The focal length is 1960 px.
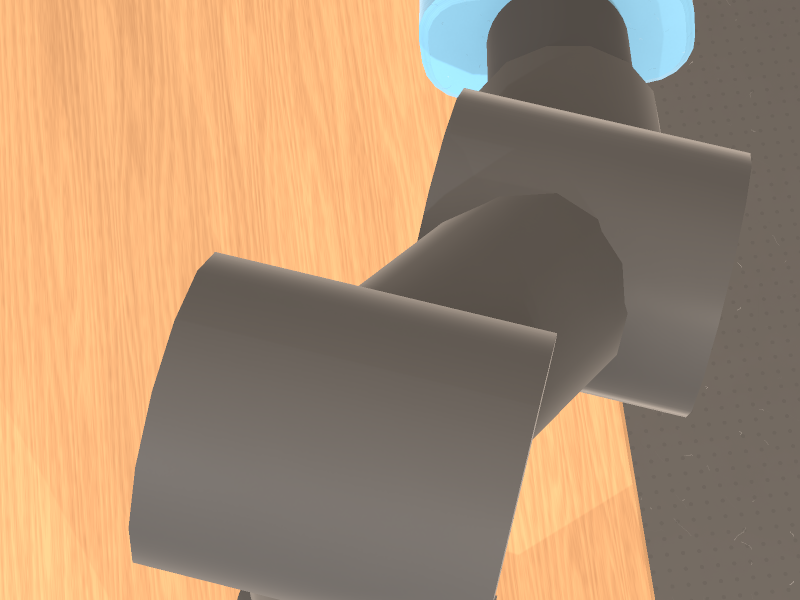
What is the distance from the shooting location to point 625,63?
0.65 meters

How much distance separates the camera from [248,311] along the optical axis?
18.89 inches

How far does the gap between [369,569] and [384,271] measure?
99mm

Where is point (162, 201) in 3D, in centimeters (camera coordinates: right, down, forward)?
(-11.7, -4.9, 96.9)

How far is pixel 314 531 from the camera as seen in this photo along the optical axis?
1.538 feet

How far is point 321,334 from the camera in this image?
0.48 meters

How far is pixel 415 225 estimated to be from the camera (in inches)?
37.99

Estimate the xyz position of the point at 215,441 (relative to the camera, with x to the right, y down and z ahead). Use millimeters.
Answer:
(-44, 34, 467)

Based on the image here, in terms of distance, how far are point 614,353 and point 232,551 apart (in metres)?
0.15

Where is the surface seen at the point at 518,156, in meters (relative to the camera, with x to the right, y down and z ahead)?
(0.035, -0.042, 0.576)

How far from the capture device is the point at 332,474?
1.525ft

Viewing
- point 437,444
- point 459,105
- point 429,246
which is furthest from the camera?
point 459,105

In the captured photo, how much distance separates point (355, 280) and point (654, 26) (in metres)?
0.29

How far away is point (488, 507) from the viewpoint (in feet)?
1.51

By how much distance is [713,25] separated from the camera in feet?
6.81

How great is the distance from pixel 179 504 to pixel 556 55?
23.5 centimetres

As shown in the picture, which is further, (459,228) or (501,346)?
(459,228)

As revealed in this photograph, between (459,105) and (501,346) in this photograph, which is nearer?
(501,346)

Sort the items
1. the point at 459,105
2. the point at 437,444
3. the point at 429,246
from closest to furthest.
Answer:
the point at 437,444, the point at 429,246, the point at 459,105

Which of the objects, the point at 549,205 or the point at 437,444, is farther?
the point at 549,205

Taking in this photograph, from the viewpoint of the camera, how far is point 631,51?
2.322 feet

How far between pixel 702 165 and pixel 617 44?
102mm

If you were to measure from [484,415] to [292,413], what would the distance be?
0.05m
